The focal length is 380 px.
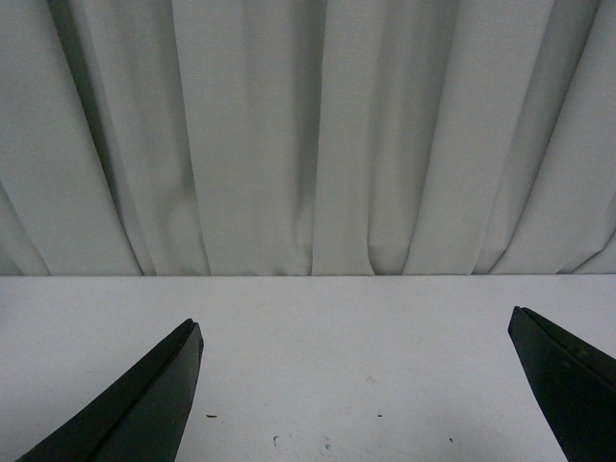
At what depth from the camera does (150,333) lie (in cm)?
45.6

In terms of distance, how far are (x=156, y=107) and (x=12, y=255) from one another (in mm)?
333

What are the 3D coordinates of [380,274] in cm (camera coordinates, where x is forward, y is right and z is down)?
(55.1, 10.4, 5.6)

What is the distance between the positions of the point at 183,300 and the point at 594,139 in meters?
0.516

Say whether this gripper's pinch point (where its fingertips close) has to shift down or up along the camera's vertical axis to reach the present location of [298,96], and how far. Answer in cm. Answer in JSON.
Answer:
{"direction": "up", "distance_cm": 16.6}

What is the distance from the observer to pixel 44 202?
1.549 ft

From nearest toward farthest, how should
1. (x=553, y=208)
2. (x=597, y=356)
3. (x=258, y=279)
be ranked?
(x=597, y=356)
(x=553, y=208)
(x=258, y=279)

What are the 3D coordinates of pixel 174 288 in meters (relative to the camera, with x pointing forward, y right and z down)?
(0.528, -0.185, 0.073)

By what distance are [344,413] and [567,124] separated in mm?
375

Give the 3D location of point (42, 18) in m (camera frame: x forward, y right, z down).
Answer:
(0.361, -0.252, -0.206)

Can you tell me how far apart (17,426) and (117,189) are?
10.50 inches

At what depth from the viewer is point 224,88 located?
0.374 m

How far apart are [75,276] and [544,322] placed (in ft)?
2.000

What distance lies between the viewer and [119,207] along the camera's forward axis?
0.489 m

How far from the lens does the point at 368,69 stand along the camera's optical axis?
35.6 cm

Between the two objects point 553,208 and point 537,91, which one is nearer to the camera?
point 537,91

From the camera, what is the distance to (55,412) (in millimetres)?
369

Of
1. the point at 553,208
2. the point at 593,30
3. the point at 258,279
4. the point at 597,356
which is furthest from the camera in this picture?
the point at 258,279

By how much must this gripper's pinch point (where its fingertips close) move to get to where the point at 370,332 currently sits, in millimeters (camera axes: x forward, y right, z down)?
(353, 65, 92)

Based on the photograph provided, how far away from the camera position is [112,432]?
0.208 ft

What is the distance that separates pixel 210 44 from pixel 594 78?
1.212ft

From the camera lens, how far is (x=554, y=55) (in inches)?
14.83

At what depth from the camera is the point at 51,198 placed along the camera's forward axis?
0.469m

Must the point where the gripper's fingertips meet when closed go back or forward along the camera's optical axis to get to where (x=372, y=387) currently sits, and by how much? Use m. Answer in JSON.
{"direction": "forward", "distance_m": 0.286}

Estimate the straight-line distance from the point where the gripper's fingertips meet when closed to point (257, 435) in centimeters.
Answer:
29.5

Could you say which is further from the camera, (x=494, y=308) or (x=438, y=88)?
(x=494, y=308)

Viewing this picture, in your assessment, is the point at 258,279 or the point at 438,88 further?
the point at 258,279
